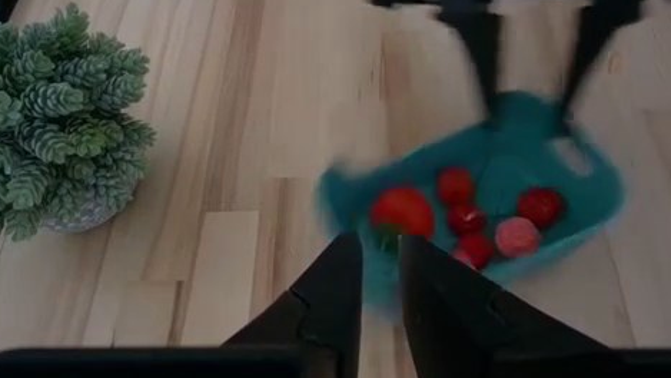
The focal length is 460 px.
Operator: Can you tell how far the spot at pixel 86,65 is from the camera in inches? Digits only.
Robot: 10.4
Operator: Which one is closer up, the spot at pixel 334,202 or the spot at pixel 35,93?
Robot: spot at pixel 35,93
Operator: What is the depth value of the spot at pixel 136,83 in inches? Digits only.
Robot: 10.9
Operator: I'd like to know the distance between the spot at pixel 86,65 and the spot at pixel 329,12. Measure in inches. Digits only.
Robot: 8.9
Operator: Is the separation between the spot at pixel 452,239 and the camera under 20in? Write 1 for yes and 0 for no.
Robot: 1
